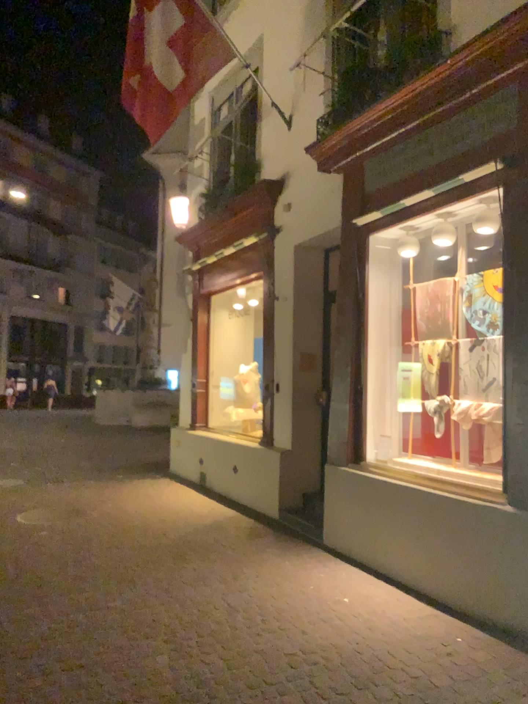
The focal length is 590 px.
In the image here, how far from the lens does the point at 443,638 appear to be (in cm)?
334

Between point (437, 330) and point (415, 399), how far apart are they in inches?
24.2

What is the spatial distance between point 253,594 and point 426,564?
1185 millimetres

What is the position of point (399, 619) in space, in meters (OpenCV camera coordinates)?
(0.82, 1.67, 3.59)

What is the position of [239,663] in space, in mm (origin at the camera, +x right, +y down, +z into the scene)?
(-123, 1658, 3078)

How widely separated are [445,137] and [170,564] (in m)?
3.79

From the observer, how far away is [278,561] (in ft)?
15.1

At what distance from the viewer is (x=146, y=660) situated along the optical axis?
3135 millimetres

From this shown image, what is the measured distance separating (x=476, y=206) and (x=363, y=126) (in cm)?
136

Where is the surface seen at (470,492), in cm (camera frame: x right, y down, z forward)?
(134, 96, 382)

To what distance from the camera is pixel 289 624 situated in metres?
3.52

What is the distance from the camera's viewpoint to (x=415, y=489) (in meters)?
4.12

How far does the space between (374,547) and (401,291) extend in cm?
207

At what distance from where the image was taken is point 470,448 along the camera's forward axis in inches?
168

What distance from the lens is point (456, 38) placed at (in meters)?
4.33

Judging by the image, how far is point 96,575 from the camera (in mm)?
4371

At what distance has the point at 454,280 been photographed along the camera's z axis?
444 cm

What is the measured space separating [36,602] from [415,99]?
174 inches
